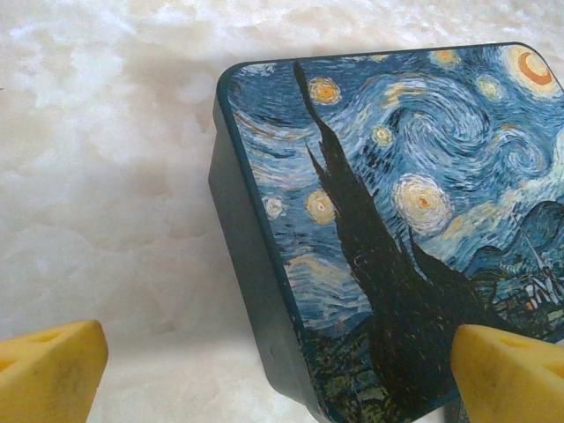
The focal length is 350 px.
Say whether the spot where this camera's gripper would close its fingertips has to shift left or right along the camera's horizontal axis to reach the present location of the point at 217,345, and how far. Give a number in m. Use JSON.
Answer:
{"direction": "left", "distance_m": 0.028}

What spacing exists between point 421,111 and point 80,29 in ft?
0.64

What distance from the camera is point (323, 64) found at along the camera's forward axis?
134 millimetres

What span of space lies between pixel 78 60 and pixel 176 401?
186 millimetres

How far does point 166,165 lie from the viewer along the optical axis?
18.5 centimetres

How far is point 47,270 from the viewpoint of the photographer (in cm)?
15.4

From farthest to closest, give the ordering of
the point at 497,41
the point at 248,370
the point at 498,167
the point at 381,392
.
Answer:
the point at 497,41 → the point at 248,370 → the point at 498,167 → the point at 381,392

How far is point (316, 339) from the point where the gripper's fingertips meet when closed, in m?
0.01

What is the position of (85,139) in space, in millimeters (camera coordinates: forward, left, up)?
(178, 99, 39)

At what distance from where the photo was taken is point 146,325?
15.6 cm

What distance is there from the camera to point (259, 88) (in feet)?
0.40

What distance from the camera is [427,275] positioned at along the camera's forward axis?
114 mm

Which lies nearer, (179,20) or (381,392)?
(381,392)

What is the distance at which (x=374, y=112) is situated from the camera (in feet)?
0.44

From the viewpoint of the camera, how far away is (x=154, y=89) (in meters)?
0.20

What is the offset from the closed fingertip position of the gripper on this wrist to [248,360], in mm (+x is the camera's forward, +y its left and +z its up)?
(69, 14, -35)

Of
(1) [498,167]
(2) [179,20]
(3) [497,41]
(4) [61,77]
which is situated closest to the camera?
(1) [498,167]

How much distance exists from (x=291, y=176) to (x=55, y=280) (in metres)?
0.12

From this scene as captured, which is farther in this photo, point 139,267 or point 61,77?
point 61,77

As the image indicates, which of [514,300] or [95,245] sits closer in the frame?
[514,300]

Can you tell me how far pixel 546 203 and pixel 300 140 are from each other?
0.11 metres

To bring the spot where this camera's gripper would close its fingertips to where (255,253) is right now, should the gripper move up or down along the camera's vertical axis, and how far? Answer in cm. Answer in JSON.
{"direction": "up", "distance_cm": 2.1}

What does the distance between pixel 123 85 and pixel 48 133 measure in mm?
47

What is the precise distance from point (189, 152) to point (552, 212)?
172mm

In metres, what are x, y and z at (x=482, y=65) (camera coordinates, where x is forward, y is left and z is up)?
(0.161, -0.097, 0.070)

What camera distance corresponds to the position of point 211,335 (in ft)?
0.53

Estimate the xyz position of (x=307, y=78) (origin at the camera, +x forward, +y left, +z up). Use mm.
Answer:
(130, -12, 51)
